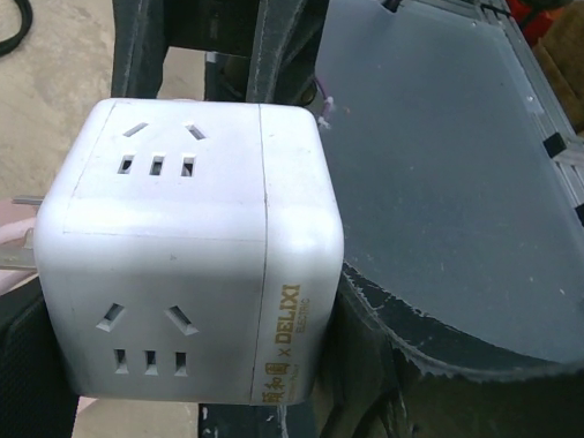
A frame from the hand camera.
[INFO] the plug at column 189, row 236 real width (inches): 2.3
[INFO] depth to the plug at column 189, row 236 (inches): 3.5
